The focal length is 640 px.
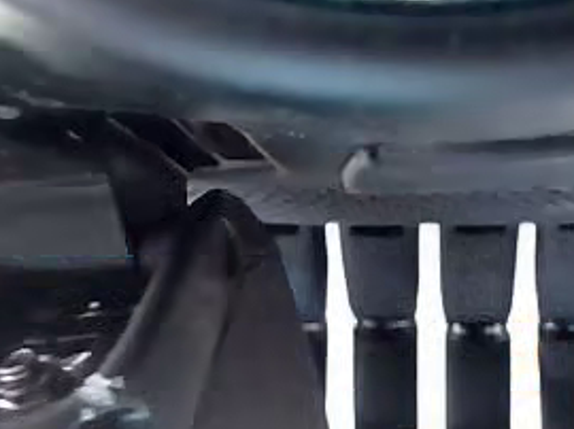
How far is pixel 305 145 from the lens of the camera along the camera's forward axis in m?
0.06

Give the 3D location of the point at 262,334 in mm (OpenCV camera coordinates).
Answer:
(-3, 13, 67)

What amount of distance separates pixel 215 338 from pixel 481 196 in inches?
1.81

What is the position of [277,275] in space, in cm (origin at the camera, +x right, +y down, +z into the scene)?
(-0.1, 0.7, 7.0)

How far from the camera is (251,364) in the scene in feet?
0.21

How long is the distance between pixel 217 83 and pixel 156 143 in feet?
0.04

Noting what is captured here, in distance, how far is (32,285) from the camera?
6.0 centimetres

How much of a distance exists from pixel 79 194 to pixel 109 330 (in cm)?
1.1

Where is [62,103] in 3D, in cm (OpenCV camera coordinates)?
(-1.7, -0.8, 5.5)

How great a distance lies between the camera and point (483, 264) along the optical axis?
0.13 metres

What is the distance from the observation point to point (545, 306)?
141mm

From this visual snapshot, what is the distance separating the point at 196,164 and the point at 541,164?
0.04m

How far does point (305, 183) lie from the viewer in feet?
0.24

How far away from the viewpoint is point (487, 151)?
0.06 meters

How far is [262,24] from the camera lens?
1.94 inches

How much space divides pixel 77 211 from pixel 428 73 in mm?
31

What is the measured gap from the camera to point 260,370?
0.215 ft
